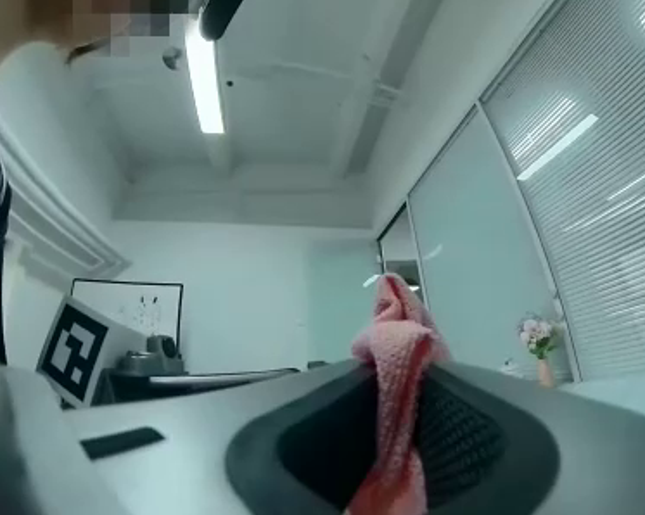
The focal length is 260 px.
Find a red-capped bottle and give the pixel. Not found
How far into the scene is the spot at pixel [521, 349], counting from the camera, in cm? 99 cm
